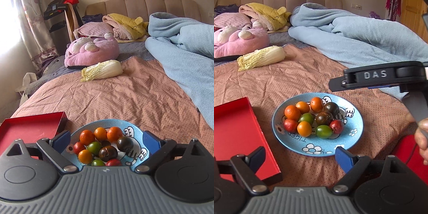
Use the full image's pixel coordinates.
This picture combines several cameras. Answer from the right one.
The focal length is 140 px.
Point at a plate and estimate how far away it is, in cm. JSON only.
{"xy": [356, 138], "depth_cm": 26.0}
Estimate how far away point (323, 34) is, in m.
0.584
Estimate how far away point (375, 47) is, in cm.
47.5
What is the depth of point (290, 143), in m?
0.272
